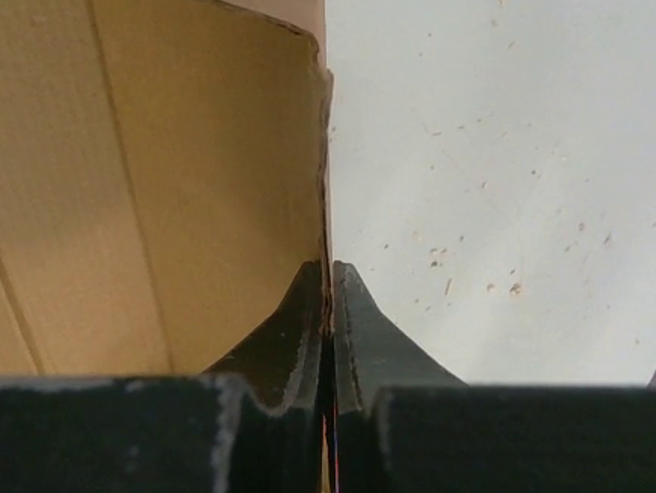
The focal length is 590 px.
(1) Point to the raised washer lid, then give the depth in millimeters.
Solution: The camera can't see the raised washer lid from here.
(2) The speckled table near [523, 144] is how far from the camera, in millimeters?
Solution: 384 mm
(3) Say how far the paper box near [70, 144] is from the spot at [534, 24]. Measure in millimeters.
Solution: 291 mm
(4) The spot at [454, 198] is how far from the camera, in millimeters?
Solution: 360 mm
